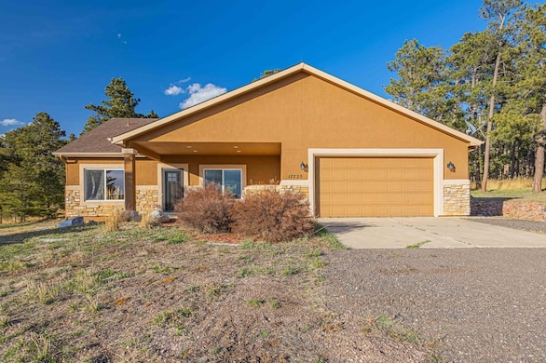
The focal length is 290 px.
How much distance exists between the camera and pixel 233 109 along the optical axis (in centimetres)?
1042

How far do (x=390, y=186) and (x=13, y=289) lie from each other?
10.6m

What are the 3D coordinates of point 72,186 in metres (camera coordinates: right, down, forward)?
(-8.68, 0.21, 12.60)

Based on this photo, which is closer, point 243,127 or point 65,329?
point 65,329

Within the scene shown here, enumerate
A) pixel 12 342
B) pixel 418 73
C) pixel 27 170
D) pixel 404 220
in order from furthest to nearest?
pixel 418 73
pixel 27 170
pixel 404 220
pixel 12 342

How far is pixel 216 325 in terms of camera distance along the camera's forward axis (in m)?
2.86

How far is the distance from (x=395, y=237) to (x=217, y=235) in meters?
4.48

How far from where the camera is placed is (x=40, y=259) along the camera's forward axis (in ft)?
17.9

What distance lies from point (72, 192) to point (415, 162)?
1424 centimetres

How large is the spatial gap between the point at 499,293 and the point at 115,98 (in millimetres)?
33732

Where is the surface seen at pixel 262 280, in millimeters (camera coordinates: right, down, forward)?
(-150, 1408, 4109)

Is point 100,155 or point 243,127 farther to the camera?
point 100,155

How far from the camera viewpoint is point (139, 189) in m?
12.9

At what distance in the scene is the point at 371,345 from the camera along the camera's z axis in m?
2.46

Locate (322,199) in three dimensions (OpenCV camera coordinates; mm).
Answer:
(1873, 674, 10783)

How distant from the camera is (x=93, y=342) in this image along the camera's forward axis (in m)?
2.61

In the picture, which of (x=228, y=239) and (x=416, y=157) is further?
(x=416, y=157)

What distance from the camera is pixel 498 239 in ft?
22.0

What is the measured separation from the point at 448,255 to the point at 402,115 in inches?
266

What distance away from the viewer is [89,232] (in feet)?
27.4

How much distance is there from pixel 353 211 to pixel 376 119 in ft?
11.7

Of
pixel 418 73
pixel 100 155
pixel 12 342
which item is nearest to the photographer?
pixel 12 342

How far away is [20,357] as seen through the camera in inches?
94.1
